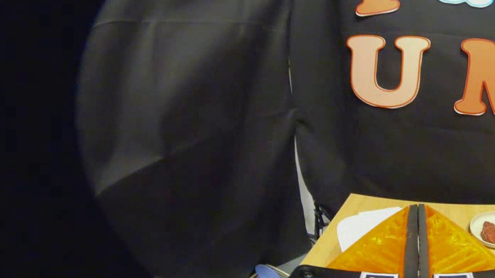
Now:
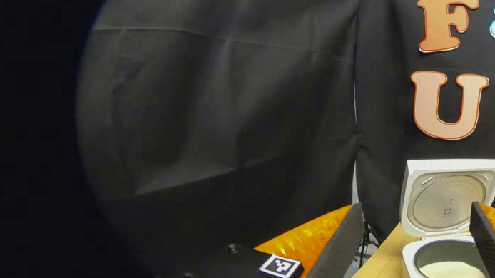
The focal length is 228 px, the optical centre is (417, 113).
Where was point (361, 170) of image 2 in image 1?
[302, 146]
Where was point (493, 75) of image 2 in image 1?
[435, 36]
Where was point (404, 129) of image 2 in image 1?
[343, 99]
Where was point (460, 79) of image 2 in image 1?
[399, 42]
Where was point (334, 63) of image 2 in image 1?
[266, 34]
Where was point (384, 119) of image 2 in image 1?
[320, 90]
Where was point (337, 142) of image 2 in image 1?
[272, 119]
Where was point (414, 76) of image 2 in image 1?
[351, 41]
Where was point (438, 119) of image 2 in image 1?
[377, 86]
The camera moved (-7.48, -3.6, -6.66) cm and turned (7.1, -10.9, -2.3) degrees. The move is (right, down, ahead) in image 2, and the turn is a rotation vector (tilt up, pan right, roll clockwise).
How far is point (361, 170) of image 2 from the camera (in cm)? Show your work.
In image 1: (302, 146)
Lens distortion: too large to triangulate
Depth: about 106.0 cm
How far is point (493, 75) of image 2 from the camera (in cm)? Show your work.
In image 1: (435, 36)
Lens distortion: too large to triangulate
Depth: about 83.3 cm
